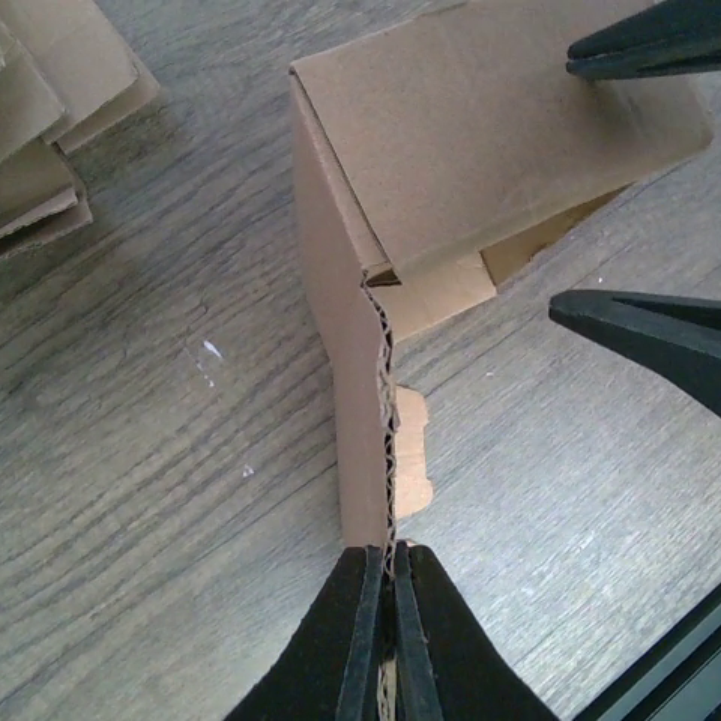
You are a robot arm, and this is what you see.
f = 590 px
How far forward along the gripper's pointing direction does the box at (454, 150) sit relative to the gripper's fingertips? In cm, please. 6.4 cm.
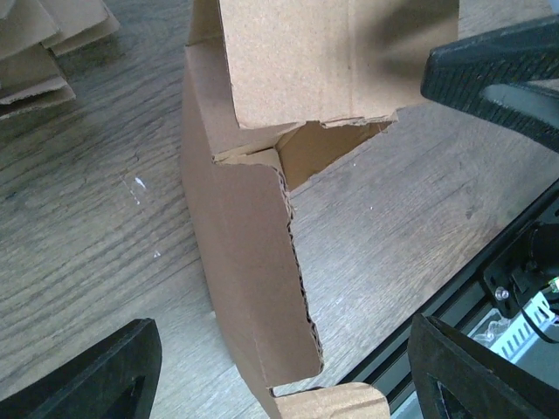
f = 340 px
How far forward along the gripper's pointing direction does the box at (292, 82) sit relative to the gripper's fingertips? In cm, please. 3.8 cm.
